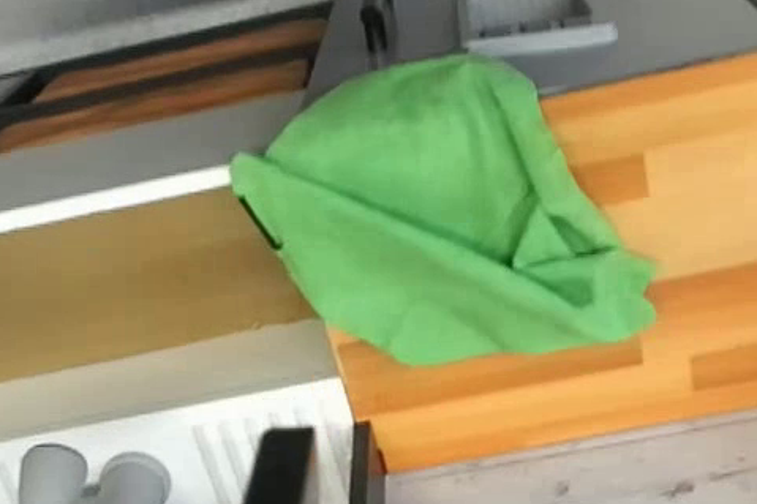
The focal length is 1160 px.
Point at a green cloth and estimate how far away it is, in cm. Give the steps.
Position in the image: (444, 239)
Endpoints: (348, 83), (523, 352)
Span in the image = √((523 - 348)² + (352 - 83)²) = 321 px
Physical span ≈ 20.1 cm
Distance = focal length × physical span / span in the image = 1160 × 20.1 / 321 = 72.6 cm
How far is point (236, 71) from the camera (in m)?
1.024
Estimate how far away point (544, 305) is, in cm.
69.8
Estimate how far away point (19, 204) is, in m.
0.774
